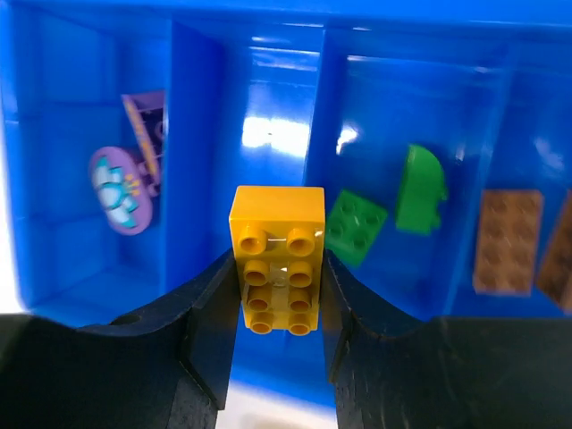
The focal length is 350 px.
<question>How broad is the yellow lego?</question>
<answer>about 3.1 centimeters</answer>
<question>Tell me how far into the scene the blue tray sits, measured from the camera.</question>
<answer>about 22.8 centimeters</answer>
